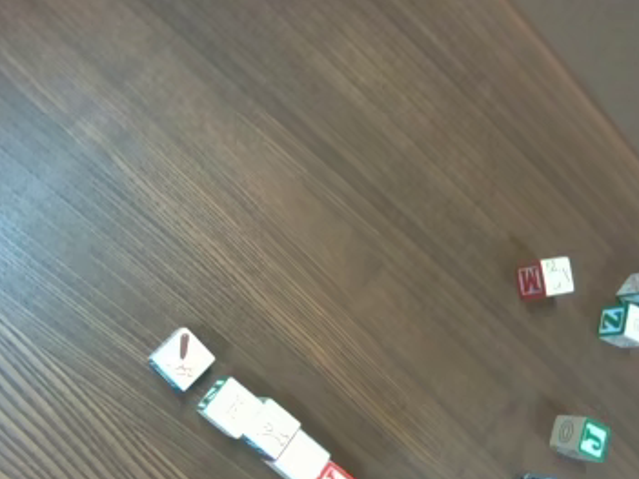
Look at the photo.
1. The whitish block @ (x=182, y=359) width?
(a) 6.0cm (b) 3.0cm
(b)
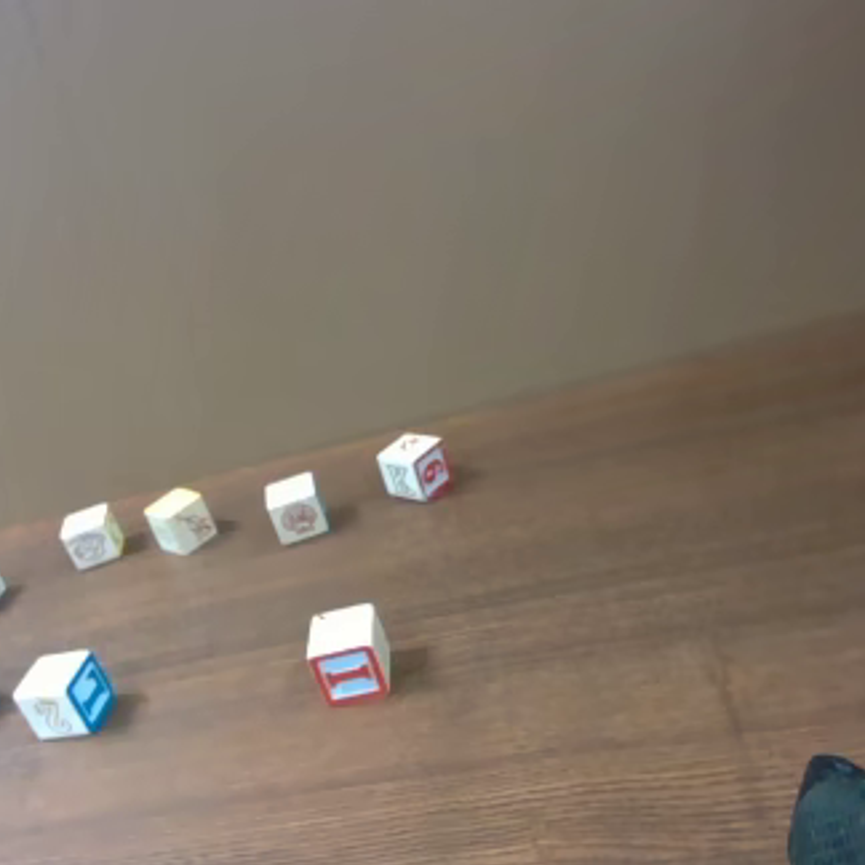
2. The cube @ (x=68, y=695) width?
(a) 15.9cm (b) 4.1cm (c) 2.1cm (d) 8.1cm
(b)
